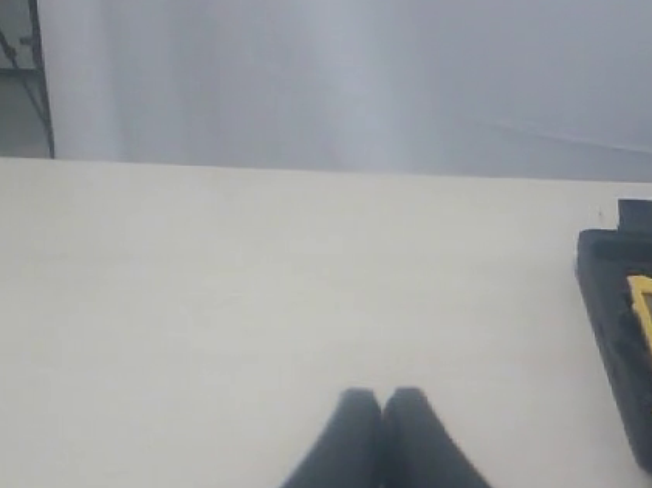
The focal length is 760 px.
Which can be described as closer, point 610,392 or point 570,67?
point 610,392

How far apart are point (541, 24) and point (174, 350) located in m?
0.66

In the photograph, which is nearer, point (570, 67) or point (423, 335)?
point (423, 335)

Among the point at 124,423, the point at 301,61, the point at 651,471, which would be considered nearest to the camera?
the point at 651,471

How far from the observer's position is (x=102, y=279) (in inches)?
20.71

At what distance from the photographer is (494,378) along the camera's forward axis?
43.0 cm

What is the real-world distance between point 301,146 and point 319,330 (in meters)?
0.52

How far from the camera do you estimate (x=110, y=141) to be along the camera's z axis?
95.5 cm

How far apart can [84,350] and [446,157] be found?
0.62 m

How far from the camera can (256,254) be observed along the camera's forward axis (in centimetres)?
55.4

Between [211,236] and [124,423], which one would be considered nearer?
[124,423]

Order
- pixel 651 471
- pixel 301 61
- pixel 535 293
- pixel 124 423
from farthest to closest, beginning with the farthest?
pixel 301 61, pixel 535 293, pixel 124 423, pixel 651 471

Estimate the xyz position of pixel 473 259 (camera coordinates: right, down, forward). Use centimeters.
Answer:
(10.7, 1.1, 54.9)

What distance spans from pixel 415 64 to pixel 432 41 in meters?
0.03

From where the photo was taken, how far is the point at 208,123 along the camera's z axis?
964 millimetres

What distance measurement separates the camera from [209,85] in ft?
3.09

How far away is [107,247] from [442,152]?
51.8 cm

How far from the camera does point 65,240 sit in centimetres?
57.3

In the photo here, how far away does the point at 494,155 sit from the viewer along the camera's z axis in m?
0.97

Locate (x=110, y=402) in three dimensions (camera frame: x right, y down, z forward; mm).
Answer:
(-114, 84, 417)

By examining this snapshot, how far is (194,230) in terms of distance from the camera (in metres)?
0.59

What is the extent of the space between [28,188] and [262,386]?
330 mm

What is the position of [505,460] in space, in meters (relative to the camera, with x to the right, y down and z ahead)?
(0.089, 0.108, 0.373)
